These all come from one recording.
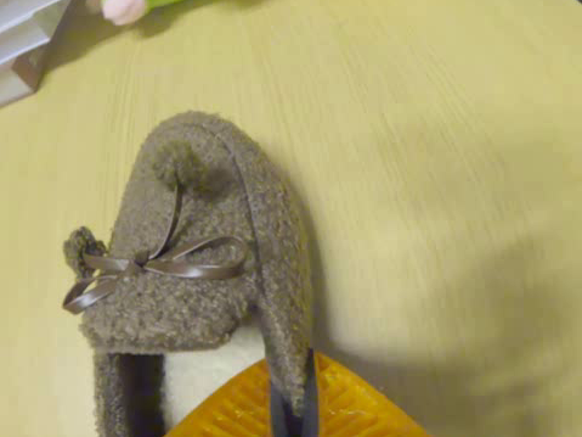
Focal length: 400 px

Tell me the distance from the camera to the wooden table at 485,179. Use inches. From where the picture was taken, the wooden table at 485,179 is about 8.6 inches away.
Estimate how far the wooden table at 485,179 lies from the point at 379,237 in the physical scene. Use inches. The distance from the point at 379,237 to the wooden table at 485,179 is 3.1 inches.
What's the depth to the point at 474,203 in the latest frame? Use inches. From where the picture was taken, the point at 474,203 in the latest frame is about 8.4 inches away.
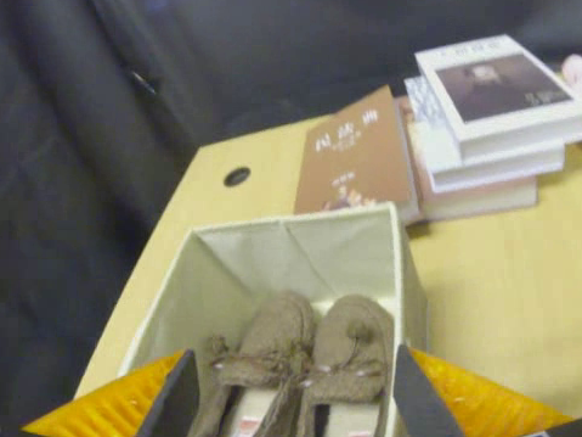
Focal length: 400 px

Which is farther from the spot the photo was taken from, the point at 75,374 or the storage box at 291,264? Of the point at 75,374 and the storage box at 291,264, the more remote from the camera is the point at 75,374.
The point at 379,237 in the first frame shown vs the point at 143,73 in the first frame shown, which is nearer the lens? Of the point at 379,237 in the first frame shown and the point at 143,73 in the first frame shown, the one in front from the camera's view is the point at 379,237 in the first frame shown.
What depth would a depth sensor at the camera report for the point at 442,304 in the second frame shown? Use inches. The point at 442,304 in the second frame shown appears at a camera distance of 15.3 inches.
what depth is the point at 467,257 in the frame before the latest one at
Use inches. The point at 467,257 in the frame before the latest one lies at roughly 7.9 inches from the camera.
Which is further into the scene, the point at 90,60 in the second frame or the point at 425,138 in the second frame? Between the point at 90,60 in the second frame and the point at 425,138 in the second frame, the more distant from the lens is the point at 90,60 in the second frame.
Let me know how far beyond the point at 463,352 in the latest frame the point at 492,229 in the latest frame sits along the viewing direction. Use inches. The depth of the point at 492,229 in the latest frame exceeds that of the point at 463,352 in the latest frame by 3.2 inches.
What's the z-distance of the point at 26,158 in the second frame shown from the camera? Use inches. The camera sees the point at 26,158 in the second frame shown at a depth of 24.5 inches.
